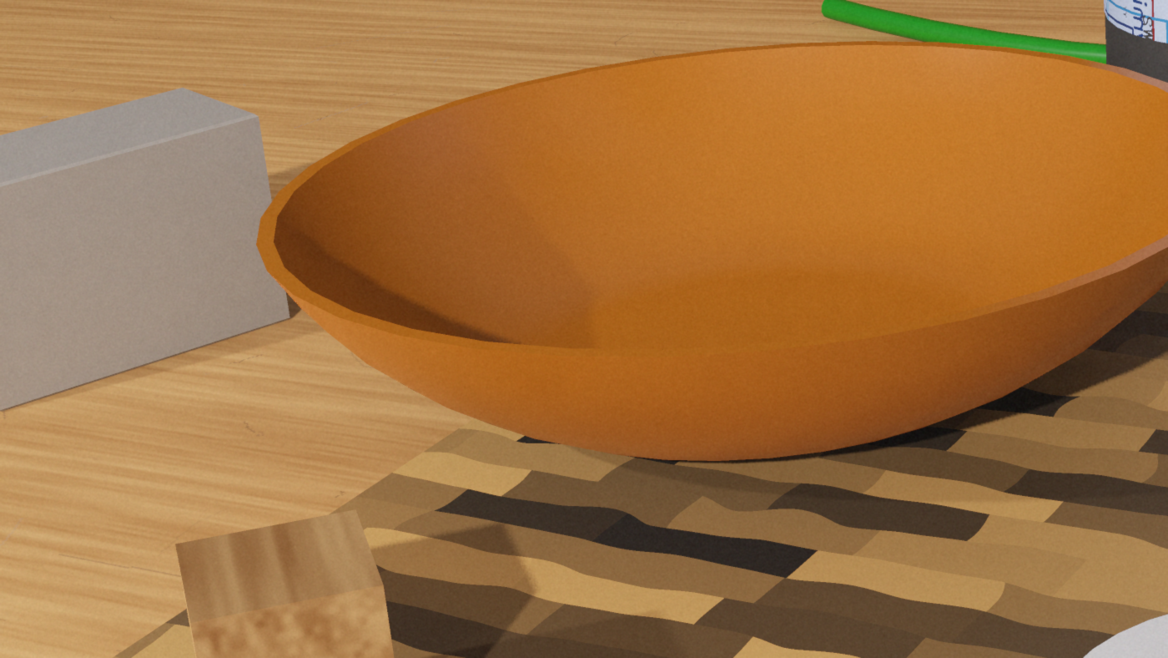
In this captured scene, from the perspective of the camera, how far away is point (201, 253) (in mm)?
497

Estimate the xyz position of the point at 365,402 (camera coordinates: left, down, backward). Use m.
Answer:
(0.040, 0.013, -0.467)

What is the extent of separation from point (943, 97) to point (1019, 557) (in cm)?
15.2

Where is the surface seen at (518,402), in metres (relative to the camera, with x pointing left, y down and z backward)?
(0.010, 0.011, -0.392)

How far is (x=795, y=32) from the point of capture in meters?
0.682

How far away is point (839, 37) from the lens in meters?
0.673

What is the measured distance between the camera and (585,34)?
0.704 meters

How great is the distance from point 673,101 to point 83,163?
0.401 feet

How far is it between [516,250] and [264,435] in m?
0.069

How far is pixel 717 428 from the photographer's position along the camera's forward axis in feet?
1.273

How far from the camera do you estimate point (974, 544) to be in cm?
38.6

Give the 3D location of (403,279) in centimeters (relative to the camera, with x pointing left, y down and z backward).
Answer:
(3.4, -0.9, -47.5)

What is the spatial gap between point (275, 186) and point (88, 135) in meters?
0.108

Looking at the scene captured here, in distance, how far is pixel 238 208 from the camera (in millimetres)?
499

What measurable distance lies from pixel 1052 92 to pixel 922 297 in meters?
0.052

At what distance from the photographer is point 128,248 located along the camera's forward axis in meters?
0.488

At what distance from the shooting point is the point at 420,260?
0.483 metres

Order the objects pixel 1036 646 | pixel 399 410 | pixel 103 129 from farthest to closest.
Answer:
pixel 103 129 > pixel 399 410 > pixel 1036 646

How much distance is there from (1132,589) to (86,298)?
0.215m

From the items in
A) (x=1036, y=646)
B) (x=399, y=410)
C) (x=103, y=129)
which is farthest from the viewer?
(x=103, y=129)

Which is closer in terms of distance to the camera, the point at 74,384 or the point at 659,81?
the point at 74,384

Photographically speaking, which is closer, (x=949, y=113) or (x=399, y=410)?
(x=399, y=410)
